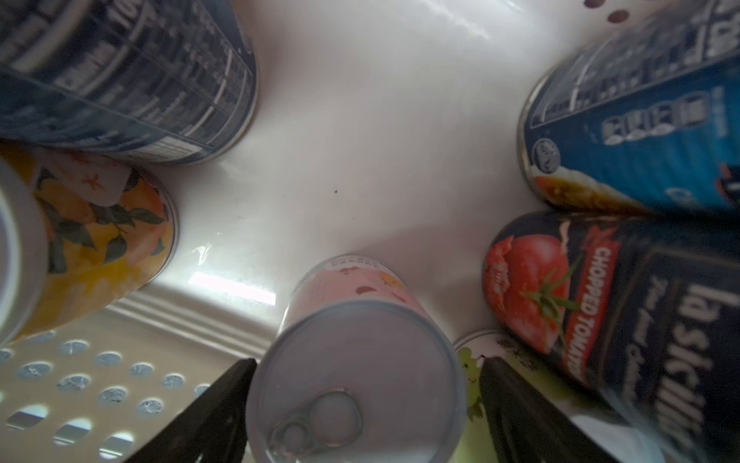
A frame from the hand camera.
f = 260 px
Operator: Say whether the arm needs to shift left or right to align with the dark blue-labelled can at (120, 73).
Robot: left
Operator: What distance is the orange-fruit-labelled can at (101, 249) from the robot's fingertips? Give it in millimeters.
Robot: 105 millimeters
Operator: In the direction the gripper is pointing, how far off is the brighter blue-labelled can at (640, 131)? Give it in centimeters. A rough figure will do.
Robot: 3 centimeters
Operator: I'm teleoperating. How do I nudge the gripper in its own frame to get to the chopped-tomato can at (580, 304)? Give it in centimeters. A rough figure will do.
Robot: 8 centimeters right, then 2 centimeters up, then 1 centimeter forward
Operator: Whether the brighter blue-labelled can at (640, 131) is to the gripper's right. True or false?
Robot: true
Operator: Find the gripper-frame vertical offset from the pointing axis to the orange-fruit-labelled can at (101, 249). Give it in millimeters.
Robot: 40 millimeters up
